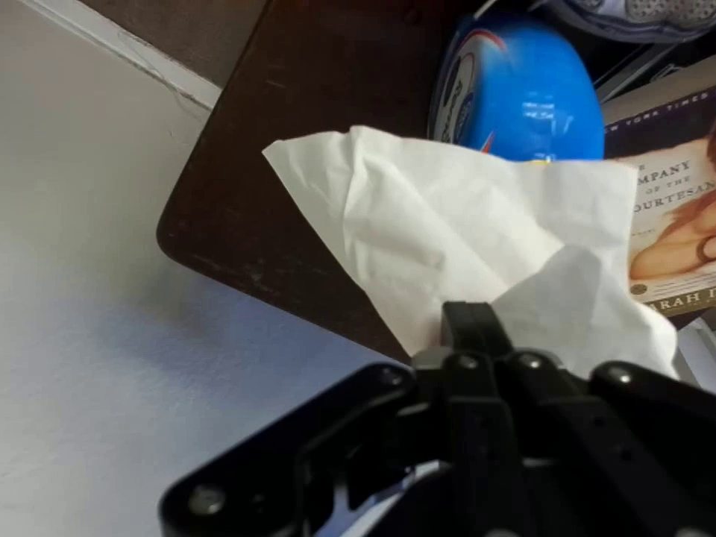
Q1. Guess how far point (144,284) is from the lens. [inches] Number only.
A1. 30.7

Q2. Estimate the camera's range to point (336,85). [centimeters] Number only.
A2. 39.2

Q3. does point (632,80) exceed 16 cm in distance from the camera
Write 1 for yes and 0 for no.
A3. 1

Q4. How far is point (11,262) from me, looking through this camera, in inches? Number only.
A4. 26.9

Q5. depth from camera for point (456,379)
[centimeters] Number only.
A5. 11.9

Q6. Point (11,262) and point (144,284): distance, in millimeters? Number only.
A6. 159

